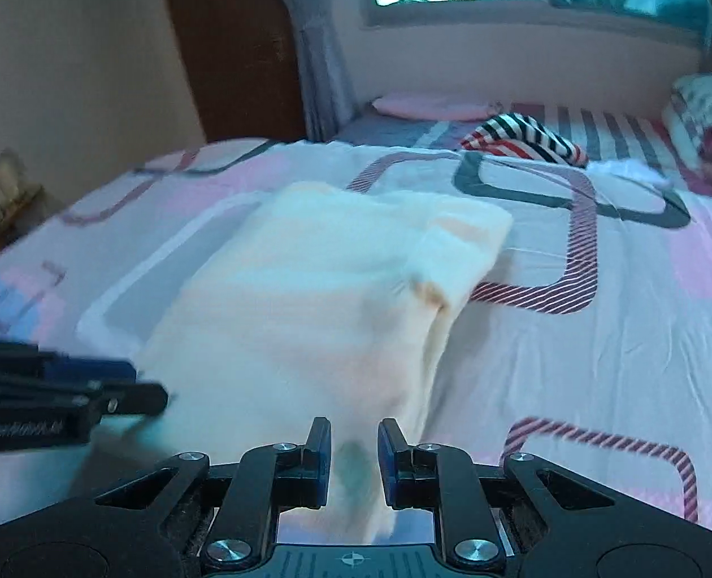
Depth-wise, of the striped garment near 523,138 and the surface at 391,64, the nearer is the striped garment near 523,138.
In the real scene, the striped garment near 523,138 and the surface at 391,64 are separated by 1212 mm, point to point.
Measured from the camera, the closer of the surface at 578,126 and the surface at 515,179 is the surface at 515,179.
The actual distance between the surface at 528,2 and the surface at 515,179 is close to 1581 mm.
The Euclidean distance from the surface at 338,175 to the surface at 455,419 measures 332 mm.
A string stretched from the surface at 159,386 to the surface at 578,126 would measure 1585 mm.
